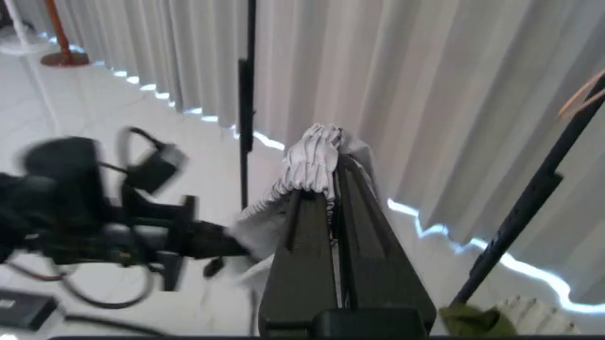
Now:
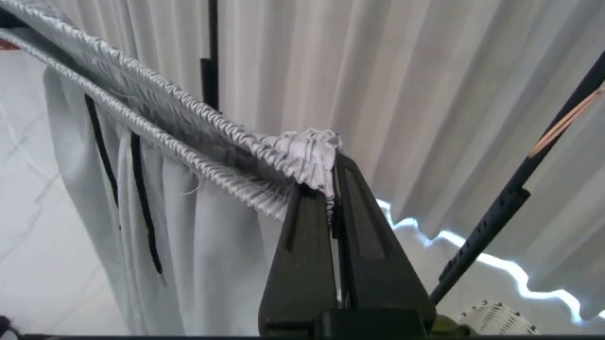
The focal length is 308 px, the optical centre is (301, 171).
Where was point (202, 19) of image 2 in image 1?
[238, 32]
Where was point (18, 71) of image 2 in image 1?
[73, 85]
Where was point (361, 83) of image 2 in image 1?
[389, 88]
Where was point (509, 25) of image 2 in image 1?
[540, 26]
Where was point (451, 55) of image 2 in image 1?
[480, 58]
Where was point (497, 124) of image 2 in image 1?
[530, 125]
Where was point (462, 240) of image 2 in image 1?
hidden
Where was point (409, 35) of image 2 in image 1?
[437, 40]
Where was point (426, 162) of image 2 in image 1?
[456, 166]
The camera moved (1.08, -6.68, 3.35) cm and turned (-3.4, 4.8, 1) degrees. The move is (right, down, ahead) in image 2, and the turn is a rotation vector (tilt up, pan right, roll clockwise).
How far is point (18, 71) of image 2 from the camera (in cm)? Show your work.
In image 1: (73, 85)
Lens distortion: small
Corrected for the turn = (73, 85) rotated by (3.4, -4.8, -1) degrees = (23, 63)
Shift in y = 63 − 71 = -8 px, too small to triangulate
Depth by eye ≈ 206.7 cm
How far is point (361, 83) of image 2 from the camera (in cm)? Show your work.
In image 1: (389, 88)
Lens distortion: small
Corrected for the turn = (389, 88) rotated by (3.4, -4.8, -1) degrees = (361, 69)
Shift in y = 69 − 83 = -14 px
Pixels from centre = 69 − 171 = -102 px
Depth = (focal length × move down − pixels from centre × move ahead) ÷ shift = (308 × (-6.68) − (-102) × 3.35) ÷ (-14) = (-2057.44 − (-341.7)) ÷ (-14) = -1715.74 ÷ (-14) = 122.6 cm
